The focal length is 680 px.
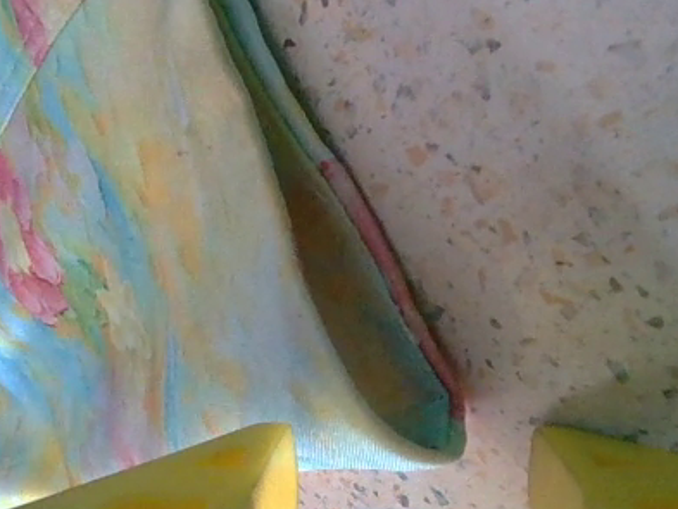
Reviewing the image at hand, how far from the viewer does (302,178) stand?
0.311 feet

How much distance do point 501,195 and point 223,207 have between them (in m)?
0.046

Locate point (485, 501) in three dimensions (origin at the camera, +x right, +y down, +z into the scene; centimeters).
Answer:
(2.2, 3.7, 10.3)

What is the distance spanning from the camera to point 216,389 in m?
0.125

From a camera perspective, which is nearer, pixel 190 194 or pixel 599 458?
pixel 599 458

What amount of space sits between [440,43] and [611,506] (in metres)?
0.052

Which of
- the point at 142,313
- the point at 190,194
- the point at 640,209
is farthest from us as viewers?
the point at 142,313

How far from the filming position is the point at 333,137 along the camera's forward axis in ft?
0.306

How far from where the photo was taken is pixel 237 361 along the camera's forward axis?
115mm

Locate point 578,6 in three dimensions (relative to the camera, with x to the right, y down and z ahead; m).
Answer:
(0.023, -0.024, 0.062)

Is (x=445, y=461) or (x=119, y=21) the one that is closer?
(x=445, y=461)

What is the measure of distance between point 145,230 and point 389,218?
60 mm

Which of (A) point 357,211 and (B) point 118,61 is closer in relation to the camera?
(A) point 357,211

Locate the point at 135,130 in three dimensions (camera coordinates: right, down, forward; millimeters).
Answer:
(-36, -22, 123)

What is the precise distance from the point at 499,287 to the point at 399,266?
16 mm

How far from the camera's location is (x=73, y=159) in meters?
0.148

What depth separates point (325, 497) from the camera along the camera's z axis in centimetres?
13.8

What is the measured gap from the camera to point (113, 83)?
0.124m

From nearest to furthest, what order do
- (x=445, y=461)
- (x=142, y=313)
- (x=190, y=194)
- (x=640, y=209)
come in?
(x=640, y=209) → (x=445, y=461) → (x=190, y=194) → (x=142, y=313)

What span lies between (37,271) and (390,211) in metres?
0.132

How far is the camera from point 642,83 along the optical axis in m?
0.061

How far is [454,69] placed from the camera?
0.075 m
